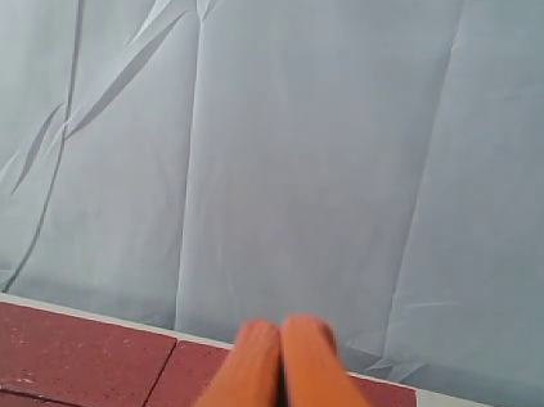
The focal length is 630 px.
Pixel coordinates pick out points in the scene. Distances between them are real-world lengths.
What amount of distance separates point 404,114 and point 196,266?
0.295 meters

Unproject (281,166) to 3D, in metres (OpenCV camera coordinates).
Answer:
(0.010, -0.040, 0.669)

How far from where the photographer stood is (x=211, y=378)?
0.586 m

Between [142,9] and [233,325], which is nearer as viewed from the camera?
[142,9]

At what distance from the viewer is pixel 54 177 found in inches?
29.11

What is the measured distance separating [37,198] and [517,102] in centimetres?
53.8

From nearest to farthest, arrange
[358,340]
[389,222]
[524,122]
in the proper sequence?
[524,122] → [389,222] → [358,340]

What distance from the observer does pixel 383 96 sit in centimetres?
61.9

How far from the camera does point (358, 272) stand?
69.4cm

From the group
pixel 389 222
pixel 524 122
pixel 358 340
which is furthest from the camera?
pixel 358 340

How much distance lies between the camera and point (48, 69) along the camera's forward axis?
2.268 ft

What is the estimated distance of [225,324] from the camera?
757 mm

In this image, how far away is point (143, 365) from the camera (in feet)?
1.935

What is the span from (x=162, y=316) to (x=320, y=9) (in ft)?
1.335

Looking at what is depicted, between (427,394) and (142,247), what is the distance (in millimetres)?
362

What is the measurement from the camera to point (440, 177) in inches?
25.03

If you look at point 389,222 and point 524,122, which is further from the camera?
point 389,222

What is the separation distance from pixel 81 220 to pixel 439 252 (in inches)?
16.13

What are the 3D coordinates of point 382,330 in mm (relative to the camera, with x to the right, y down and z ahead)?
(125, 143, 714)

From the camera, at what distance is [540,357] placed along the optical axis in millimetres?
683

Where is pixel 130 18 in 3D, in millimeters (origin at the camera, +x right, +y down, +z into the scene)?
(-143, -188, 649)

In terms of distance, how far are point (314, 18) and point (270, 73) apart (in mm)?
70
